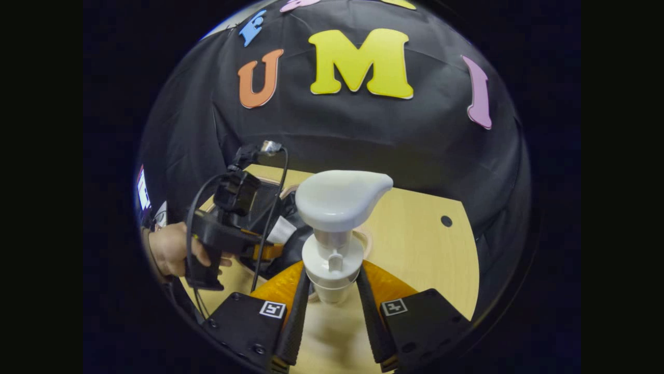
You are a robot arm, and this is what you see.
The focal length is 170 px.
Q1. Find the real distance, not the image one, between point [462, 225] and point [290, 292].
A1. 60.1cm

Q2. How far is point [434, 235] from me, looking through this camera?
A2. 43.7cm

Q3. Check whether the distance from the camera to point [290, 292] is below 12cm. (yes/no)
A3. Yes

